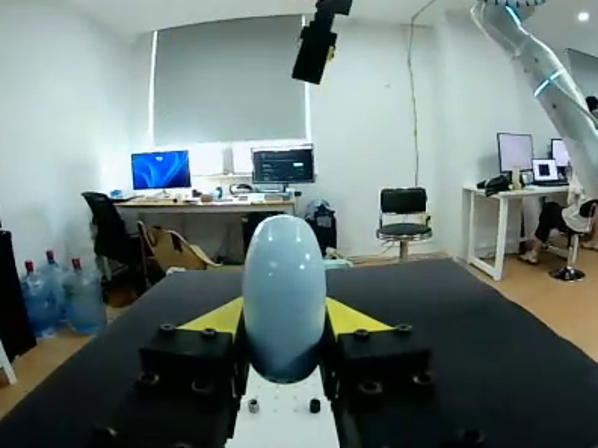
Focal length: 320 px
Q: Which is further off, pixel <444, 355> or pixel <310, 124>?
A: I'd go with pixel <310, 124>.
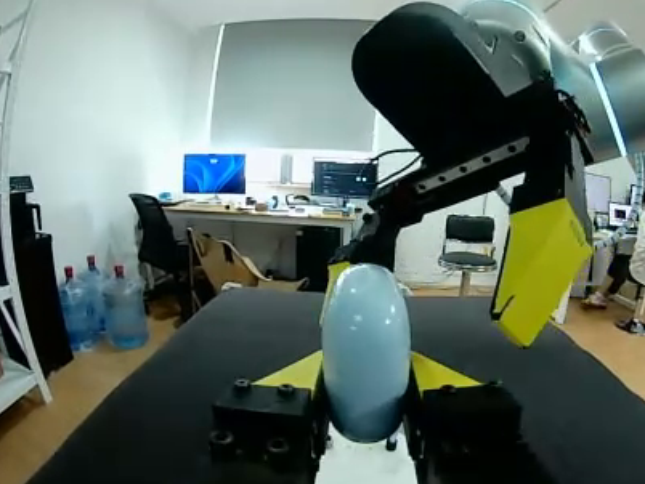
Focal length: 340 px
Q: Which is further off, the earbud case located at <366, 326> or pixel <350, 84>?
A: I'd go with pixel <350, 84>.
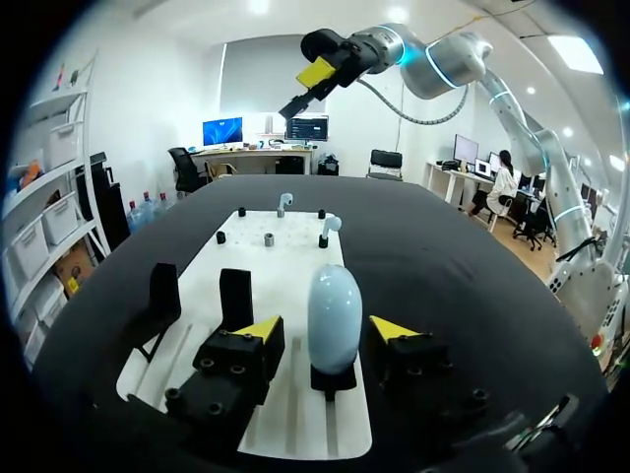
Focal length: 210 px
Q: Which is further off, pixel <204, 150> or the case located at <334, 313>?
A: I'd go with pixel <204, 150>.
